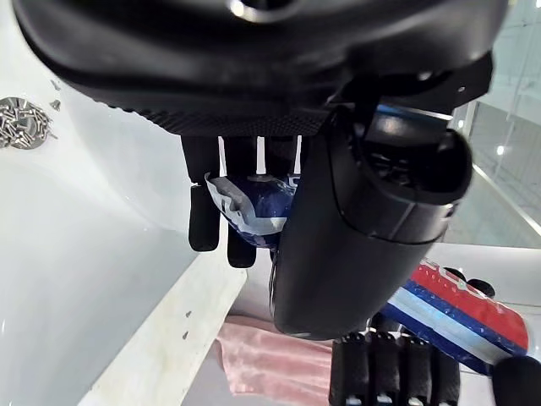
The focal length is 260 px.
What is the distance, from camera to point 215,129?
0.069 m

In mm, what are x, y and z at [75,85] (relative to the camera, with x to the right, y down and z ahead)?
(-40, -25, 50)

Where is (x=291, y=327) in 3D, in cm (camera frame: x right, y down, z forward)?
(0.4, 4.1, 9.3)

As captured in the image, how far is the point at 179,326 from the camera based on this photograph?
1.212 feet

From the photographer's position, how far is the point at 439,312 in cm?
10.9

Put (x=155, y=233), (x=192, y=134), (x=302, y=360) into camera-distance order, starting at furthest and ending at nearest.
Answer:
(x=302, y=360)
(x=155, y=233)
(x=192, y=134)

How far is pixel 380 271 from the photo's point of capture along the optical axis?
0.061 metres

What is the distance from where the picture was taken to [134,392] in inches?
11.54

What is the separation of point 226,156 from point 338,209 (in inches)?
3.59

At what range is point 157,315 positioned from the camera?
1.087 ft

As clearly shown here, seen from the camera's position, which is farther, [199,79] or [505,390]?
[505,390]

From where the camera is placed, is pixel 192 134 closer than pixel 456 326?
Yes

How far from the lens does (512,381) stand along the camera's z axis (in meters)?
0.105

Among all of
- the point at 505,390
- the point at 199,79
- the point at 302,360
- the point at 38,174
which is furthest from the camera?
the point at 302,360

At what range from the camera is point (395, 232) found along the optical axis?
5.1 centimetres

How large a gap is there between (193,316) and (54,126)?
0.327 meters

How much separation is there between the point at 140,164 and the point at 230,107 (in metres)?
0.404

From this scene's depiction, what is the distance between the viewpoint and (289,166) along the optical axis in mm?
131

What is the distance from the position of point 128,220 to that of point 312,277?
430 millimetres

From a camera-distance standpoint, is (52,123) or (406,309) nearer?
(406,309)

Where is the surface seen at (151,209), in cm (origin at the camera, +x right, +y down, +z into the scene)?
(-21.4, -1.0, 42.5)

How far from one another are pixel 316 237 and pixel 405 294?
0.073 meters

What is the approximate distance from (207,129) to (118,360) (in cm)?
31.4
